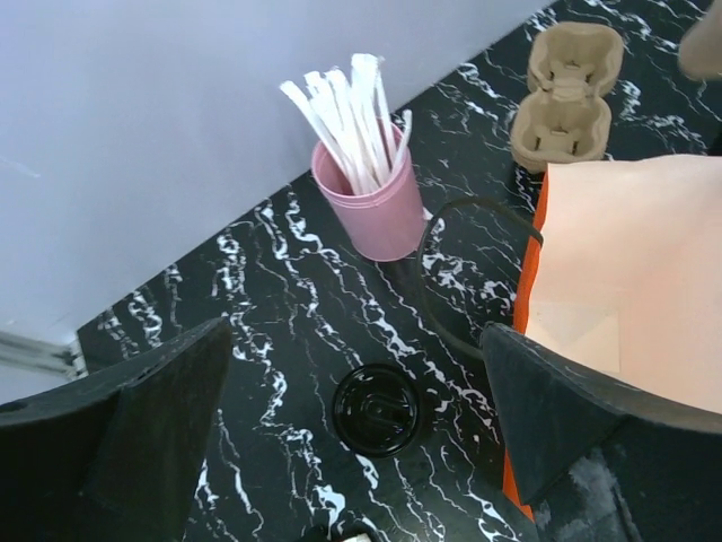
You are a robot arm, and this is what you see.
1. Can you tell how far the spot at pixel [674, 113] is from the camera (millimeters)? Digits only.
560
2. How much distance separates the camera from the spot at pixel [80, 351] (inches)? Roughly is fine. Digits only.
26
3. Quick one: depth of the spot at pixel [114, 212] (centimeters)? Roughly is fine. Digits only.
55
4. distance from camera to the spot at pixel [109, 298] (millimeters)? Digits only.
660
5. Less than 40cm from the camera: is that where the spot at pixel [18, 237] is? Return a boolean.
False
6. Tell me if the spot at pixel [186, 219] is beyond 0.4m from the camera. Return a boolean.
True
